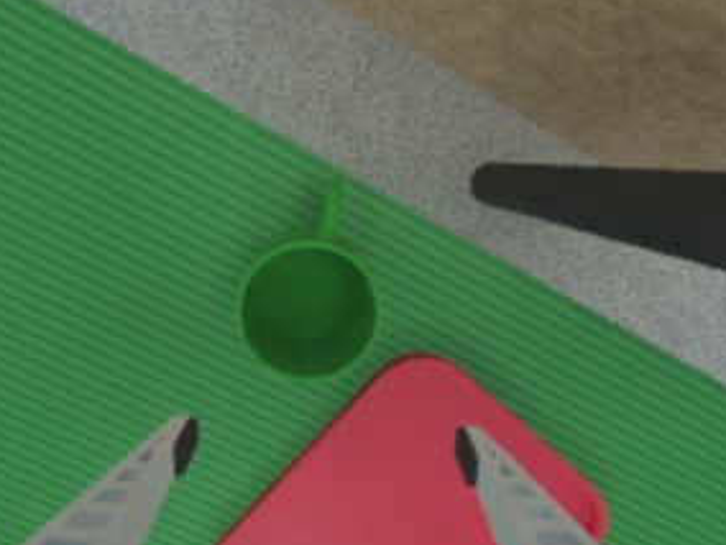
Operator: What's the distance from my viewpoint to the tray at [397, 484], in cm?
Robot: 45.5 cm.
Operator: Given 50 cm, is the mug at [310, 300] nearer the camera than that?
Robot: Yes.
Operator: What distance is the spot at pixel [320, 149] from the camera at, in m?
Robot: 1.191 m.
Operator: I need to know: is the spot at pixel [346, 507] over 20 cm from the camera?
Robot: Yes.
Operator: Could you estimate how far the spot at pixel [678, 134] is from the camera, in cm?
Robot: 86.6 cm.
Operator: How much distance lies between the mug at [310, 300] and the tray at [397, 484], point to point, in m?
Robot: 0.163 m.
